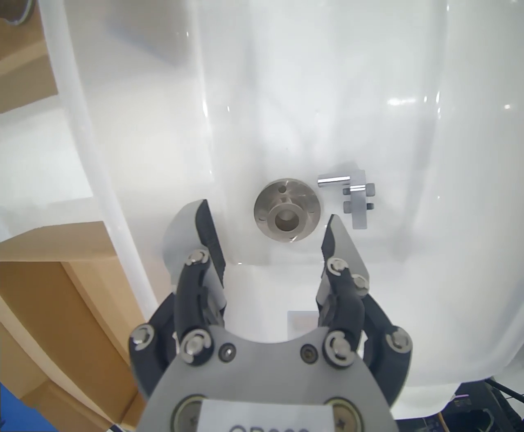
Is the round metal flange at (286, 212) too wide relative to a 9 centimeters gripper opening? Write 1 for yes and 0 for no.
0
How far should the small metal bracket at (359, 189) move left/right, up/down and forward/back, in the camera's frame, to reach where the round metal flange at (286, 212) is? In centimetres, please.
Left: 5.0 centimeters, down: 1.6 centimeters, forward: 1.3 centimeters
